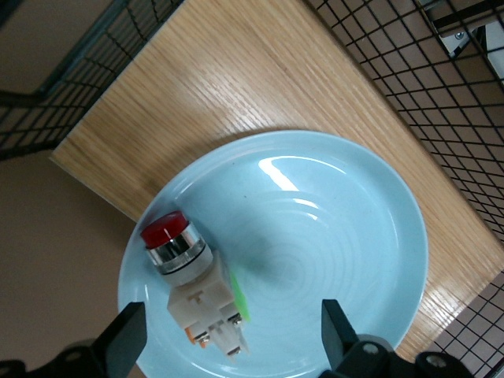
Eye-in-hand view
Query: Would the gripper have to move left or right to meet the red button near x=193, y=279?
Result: Left.
